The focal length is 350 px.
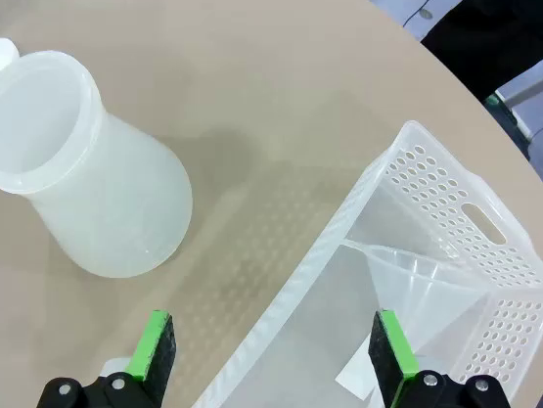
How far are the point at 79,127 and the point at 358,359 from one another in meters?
0.263

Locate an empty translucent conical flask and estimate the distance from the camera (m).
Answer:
(97, 184), 0.117 m

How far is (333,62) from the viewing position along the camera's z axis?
1.009ft

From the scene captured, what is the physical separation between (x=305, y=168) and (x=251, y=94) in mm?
77

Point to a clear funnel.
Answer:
[419, 283]

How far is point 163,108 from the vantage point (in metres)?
0.269

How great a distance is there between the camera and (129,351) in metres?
0.232

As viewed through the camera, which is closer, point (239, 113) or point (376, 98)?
point (239, 113)

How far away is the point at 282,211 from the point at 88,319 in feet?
0.563

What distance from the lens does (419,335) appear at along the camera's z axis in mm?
280

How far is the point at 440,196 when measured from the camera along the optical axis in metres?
0.259

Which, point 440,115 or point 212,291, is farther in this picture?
point 440,115

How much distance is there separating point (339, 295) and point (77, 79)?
24.0 centimetres

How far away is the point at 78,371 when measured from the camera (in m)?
0.220

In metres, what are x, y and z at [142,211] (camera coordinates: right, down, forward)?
(-0.067, 0.004, 0.176)

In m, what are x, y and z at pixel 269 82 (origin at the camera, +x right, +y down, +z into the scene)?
(-0.001, -0.104, 0.291)

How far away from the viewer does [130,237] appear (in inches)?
7.24

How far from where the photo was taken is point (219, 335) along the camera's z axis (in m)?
0.248

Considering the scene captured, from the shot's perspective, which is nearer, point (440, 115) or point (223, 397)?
point (223, 397)
